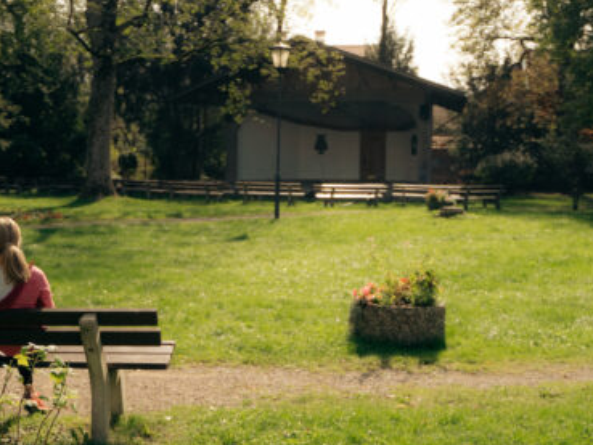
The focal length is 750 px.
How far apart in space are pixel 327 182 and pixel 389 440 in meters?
30.2

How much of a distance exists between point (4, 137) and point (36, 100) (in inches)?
94.8

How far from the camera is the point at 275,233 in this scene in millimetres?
17445

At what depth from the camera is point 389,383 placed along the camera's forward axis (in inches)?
289

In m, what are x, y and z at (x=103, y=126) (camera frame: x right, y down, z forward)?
(-6.75, -3.37, 25.87)

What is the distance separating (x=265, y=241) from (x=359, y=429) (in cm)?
1068

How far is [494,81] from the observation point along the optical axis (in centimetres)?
3736

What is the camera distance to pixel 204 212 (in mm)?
22540

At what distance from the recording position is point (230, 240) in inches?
647

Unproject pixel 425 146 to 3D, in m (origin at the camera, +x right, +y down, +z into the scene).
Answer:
(5.90, -3.47, 34.64)

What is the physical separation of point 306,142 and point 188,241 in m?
20.4

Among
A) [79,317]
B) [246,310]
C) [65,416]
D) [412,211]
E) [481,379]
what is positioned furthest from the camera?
[412,211]

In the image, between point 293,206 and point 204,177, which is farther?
point 204,177

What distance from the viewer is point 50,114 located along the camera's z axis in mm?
36596

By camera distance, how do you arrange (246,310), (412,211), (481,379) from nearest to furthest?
(481,379), (246,310), (412,211)

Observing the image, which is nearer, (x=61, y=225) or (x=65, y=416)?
(x=65, y=416)

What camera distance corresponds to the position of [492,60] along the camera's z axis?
3870 cm

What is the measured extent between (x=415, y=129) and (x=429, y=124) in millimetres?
1210

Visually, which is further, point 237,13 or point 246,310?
point 237,13

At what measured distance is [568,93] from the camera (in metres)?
31.2

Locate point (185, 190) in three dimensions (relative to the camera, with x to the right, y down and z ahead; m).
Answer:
(-4.25, -1.22, 28.34)

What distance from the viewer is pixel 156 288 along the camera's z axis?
11.4m

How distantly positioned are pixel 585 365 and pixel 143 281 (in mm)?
6651
